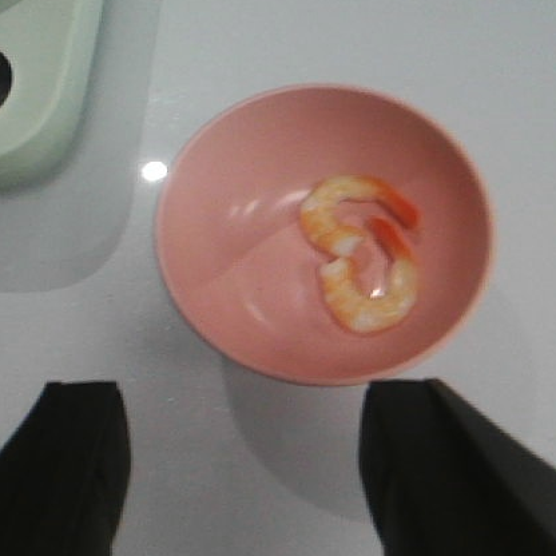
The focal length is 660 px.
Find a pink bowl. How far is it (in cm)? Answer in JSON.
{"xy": [239, 265], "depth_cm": 31.4}
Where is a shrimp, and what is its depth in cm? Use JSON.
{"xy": [364, 314], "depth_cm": 29.3}
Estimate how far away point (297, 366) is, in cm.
25.8
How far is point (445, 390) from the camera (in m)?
0.105
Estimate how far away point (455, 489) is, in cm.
8.6
